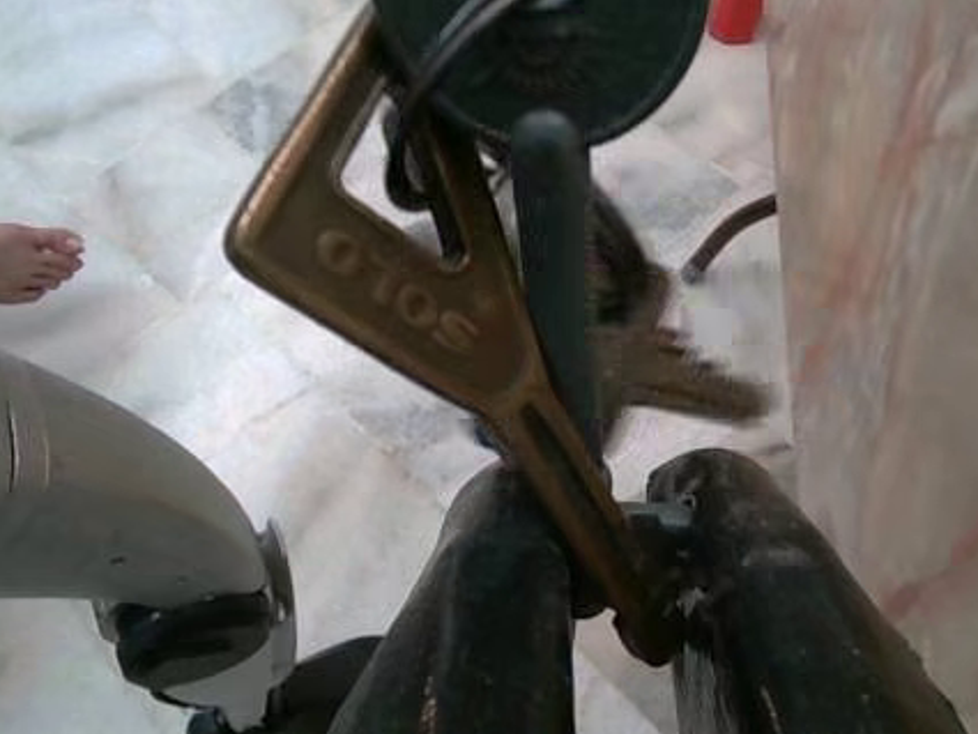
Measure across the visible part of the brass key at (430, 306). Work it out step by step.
Physical size ≈ 5.2 cm
Edge pixels: (293, 127), (669, 619)
Size in pixels = sqrt((669 - 293)^2 + (619 - 127)^2) = 619 px
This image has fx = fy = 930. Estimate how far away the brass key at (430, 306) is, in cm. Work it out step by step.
Depth = focal length * physical size / size in pixels = 930 * 5.2 / 619 = 7.8 cm
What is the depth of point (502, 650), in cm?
6.3
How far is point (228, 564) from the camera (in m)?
0.432
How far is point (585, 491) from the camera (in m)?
0.079
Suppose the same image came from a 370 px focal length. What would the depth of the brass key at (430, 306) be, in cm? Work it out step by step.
Depth = focal length * physical size / size in pixels = 370 * 5.2 / 619 = 3.1 cm
